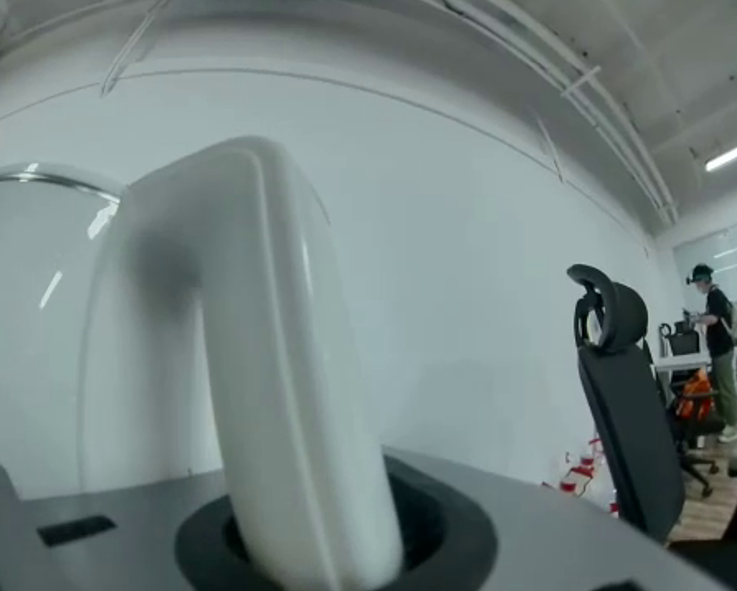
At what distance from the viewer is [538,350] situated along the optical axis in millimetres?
976

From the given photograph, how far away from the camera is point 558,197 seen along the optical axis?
136.0 cm

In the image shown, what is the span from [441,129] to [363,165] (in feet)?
1.676

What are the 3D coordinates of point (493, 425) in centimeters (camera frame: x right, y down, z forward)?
(47.4, 46.2, 80.3)

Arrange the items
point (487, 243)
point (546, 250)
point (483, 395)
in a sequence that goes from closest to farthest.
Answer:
point (483, 395)
point (487, 243)
point (546, 250)

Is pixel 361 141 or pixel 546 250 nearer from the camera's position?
pixel 361 141

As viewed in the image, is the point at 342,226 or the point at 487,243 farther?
the point at 487,243

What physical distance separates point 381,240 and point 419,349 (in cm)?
34.2

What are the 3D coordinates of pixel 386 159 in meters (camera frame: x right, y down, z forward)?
(0.069, -0.475, 0.832)

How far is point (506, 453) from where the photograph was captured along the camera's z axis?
2.643ft

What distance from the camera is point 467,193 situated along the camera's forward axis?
962mm

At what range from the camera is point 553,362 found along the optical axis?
3.259ft

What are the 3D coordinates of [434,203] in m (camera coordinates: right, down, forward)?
(0.236, -0.327, 0.871)

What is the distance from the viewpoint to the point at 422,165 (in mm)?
896

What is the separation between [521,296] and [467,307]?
0.344 metres

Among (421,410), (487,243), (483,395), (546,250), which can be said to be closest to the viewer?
(421,410)

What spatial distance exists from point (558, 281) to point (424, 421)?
40.53 inches

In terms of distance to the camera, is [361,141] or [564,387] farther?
[564,387]

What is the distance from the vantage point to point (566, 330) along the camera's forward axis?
1.089 m

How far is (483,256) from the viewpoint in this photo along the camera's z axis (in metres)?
0.919

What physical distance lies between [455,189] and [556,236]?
29.58 inches

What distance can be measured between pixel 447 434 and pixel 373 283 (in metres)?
0.532

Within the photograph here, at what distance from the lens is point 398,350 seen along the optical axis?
0.691 metres
